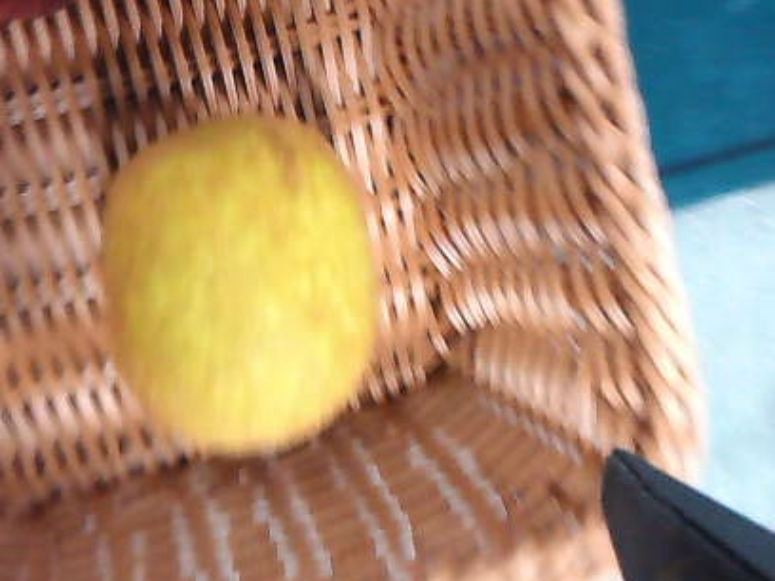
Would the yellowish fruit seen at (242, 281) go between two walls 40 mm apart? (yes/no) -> no
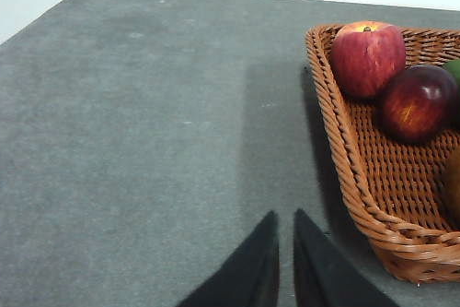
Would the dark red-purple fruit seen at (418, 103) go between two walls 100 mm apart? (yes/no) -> yes
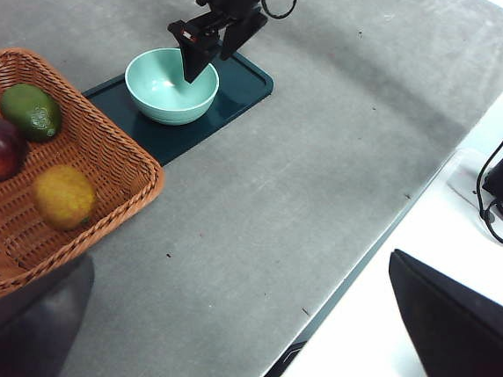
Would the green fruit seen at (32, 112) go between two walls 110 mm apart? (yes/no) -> yes
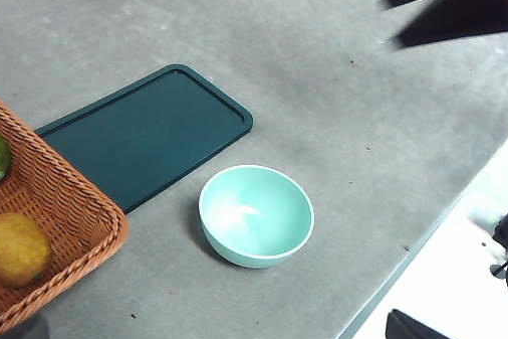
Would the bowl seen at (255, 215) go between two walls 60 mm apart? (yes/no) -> no
